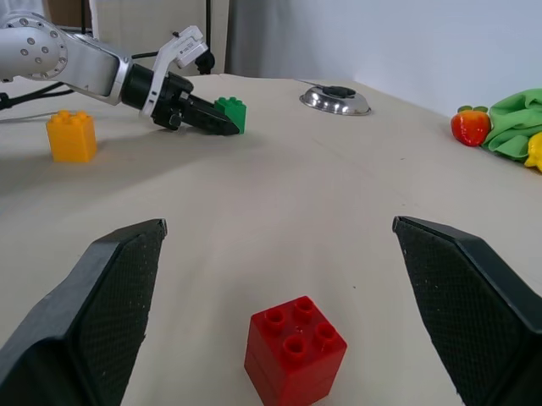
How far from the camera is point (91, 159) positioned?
0.366 meters

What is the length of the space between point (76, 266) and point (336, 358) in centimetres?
11.7

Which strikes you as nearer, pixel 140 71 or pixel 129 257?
pixel 129 257

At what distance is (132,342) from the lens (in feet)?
0.251

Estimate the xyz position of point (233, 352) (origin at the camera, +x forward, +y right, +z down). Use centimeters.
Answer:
(18.3, -1.8, 8.2)

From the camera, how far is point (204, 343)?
7.30 inches

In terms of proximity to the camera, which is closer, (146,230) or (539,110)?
(146,230)

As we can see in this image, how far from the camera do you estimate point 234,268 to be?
241 millimetres

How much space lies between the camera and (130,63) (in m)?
0.369

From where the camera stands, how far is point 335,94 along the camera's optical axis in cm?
63.1

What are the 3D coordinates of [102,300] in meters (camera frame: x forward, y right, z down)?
(0.063, -0.031, 0.019)

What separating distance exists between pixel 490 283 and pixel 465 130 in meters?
0.578

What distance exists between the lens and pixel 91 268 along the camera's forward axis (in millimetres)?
67

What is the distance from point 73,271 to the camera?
67mm

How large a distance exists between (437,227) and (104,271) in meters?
0.078

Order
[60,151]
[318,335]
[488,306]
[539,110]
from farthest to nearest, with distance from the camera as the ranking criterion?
[539,110], [60,151], [318,335], [488,306]

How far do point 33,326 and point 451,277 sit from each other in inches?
3.26

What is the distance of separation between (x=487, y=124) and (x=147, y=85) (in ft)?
1.700

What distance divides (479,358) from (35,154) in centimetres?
42.2

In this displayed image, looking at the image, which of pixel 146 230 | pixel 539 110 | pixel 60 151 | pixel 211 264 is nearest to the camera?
pixel 146 230

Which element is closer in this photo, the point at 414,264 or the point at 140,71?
the point at 414,264

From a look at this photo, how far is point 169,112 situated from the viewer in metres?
0.404

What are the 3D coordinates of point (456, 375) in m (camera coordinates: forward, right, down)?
(0.072, 0.042, 0.038)
